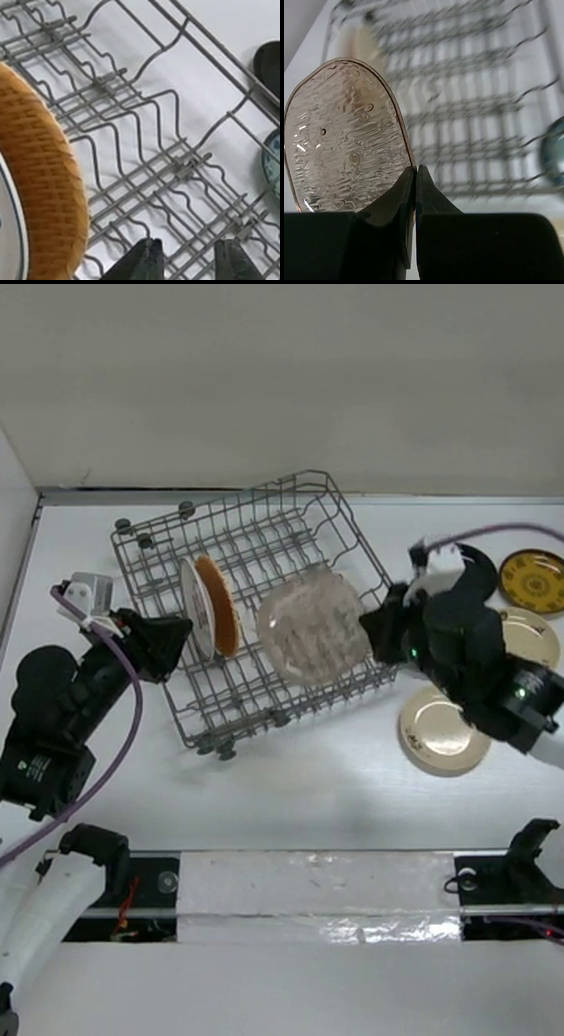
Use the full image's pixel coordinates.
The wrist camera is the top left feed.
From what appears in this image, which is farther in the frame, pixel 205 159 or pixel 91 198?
pixel 205 159

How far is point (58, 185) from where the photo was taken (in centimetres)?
32.2

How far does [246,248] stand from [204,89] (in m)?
0.21

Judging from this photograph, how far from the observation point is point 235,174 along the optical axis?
1.879 feet

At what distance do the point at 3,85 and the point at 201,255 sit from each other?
0.836 ft

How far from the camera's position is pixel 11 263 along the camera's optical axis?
1.058 feet

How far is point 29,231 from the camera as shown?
33.8 cm

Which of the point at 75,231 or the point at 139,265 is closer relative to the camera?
the point at 139,265

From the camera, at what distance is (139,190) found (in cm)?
51.6

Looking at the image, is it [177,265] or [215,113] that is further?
[215,113]

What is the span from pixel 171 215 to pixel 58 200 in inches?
8.16

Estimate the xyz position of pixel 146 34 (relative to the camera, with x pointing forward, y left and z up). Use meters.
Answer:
(0.666, -0.009, 0.123)

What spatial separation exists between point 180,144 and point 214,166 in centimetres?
4.1

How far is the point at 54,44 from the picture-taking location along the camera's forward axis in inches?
23.58

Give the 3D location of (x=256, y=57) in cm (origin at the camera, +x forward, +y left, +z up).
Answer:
(68.7, -14.6, 10.2)

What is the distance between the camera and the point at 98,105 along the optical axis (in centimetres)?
57.0

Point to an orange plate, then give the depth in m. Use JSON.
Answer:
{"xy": [55, 180], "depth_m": 0.322}

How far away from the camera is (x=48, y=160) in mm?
320
